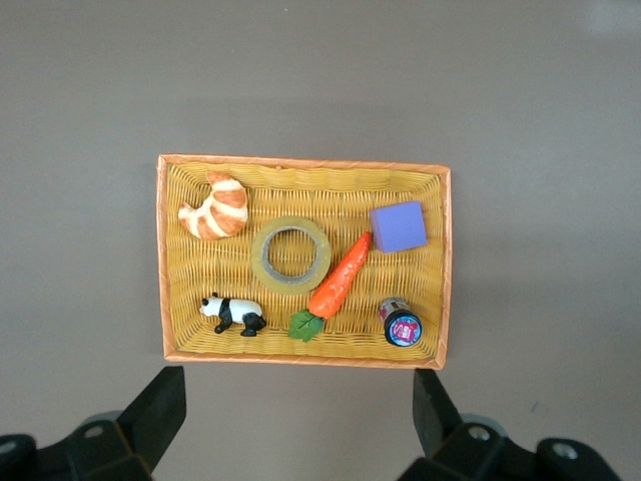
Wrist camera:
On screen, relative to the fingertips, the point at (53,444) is lower.
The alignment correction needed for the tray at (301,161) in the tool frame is 1.9 centimetres to the left and 14.1 centimetres up.
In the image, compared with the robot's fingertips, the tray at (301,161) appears higher.
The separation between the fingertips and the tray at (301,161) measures 39.2 centimetres.
